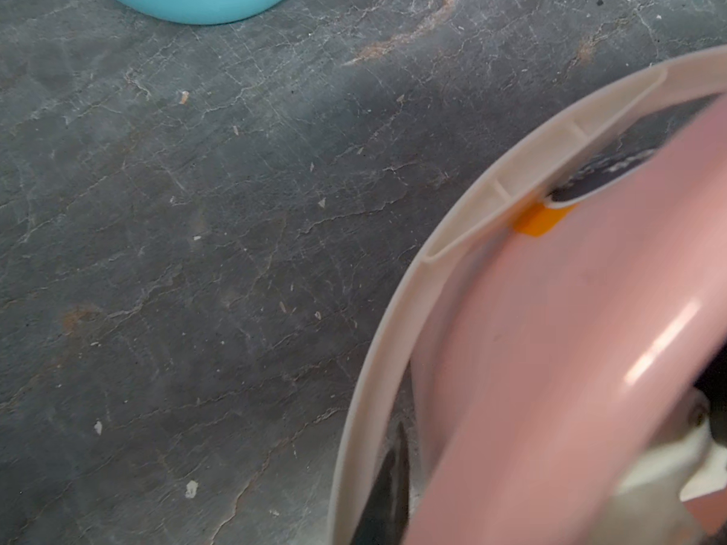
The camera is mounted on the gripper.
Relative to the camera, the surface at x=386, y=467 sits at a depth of 9 cm.
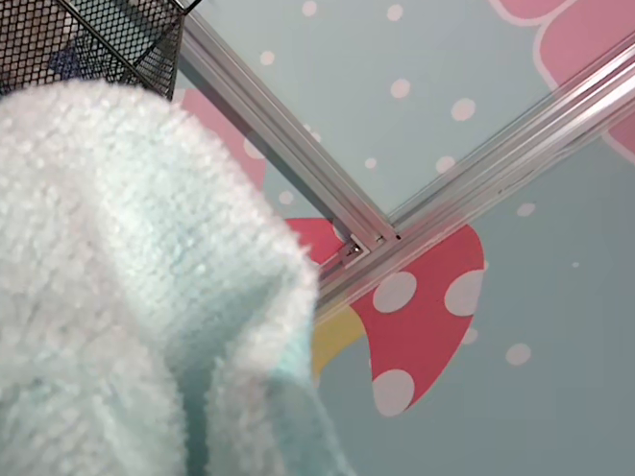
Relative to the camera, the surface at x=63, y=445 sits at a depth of 7 cm.
